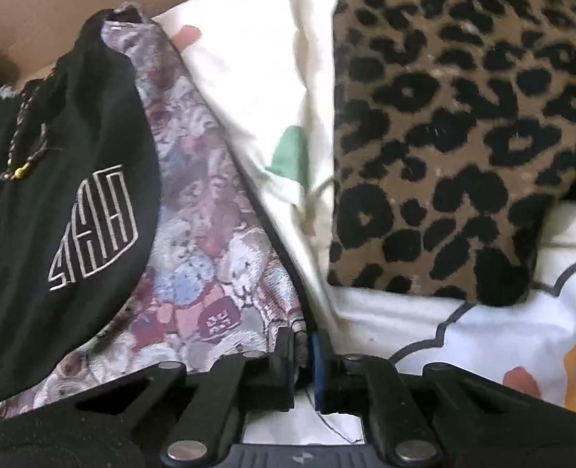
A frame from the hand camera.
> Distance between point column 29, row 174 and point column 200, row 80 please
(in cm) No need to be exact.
Estimated: 22 centimetres.
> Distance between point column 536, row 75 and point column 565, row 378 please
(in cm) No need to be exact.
Estimated: 14 centimetres.
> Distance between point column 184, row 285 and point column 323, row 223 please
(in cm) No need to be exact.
Estimated: 9 centimetres.
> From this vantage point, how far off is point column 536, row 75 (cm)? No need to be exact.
I'd say 14 centimetres.
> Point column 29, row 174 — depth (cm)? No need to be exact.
It's 36 centimetres away.
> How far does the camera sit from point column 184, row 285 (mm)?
Somewhere near 215 millimetres.
